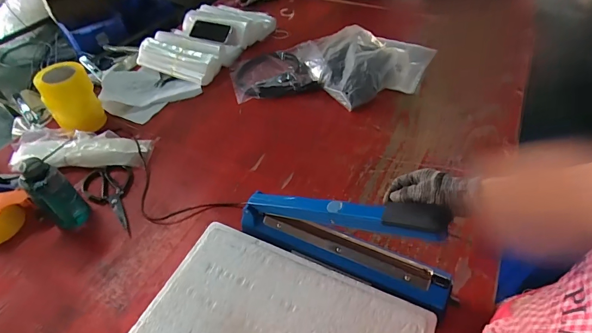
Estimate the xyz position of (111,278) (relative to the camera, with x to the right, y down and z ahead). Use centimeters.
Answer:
(-35.9, 21.9, 69.5)

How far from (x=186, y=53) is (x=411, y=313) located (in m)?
0.987

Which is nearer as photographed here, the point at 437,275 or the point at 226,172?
the point at 437,275

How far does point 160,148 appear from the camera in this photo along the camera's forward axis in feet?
3.071

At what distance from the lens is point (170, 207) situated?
31.45 inches

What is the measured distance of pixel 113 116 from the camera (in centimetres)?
103.1

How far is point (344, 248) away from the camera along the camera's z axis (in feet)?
2.025

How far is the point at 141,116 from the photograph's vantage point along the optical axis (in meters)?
1.045

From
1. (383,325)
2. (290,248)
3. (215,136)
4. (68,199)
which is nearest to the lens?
(383,325)

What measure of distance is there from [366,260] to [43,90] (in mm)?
878

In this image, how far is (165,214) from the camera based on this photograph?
31.15 inches

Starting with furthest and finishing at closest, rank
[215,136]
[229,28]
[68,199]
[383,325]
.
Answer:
1. [229,28]
2. [215,136]
3. [68,199]
4. [383,325]

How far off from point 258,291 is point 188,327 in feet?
0.392

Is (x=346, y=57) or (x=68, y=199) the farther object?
(x=346, y=57)

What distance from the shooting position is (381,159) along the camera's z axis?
33.20 inches

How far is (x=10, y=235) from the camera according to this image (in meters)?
0.753

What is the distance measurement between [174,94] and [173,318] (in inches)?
28.25

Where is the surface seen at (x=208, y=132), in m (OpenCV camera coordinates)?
(-0.234, -0.091, 0.957)

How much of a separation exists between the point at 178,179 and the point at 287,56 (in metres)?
0.563

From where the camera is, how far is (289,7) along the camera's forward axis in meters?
1.420

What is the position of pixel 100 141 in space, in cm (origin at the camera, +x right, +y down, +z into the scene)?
(-48.6, -6.3, 88.7)

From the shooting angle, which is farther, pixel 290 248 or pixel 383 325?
pixel 290 248

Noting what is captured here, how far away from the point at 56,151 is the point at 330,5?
1074 millimetres
